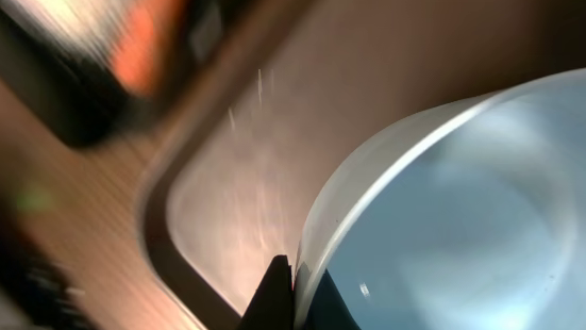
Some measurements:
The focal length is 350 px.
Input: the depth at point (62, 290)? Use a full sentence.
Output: Looking through the camera, point (62, 290) is about 24.4 cm away.
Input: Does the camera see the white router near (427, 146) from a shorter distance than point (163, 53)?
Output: I don't see the white router anywhere in the frame.
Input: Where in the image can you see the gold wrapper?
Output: I don't see a gold wrapper.
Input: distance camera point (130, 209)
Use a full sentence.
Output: Seen from the camera, point (130, 209) lies at a depth of 22.5 cm.
